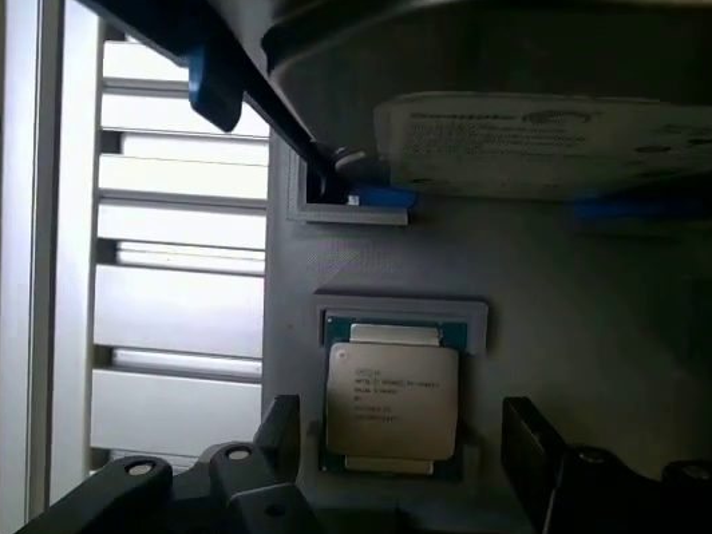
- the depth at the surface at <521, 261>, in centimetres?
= 17.4
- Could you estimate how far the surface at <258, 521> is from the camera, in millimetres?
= 78
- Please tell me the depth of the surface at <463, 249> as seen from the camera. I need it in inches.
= 6.9
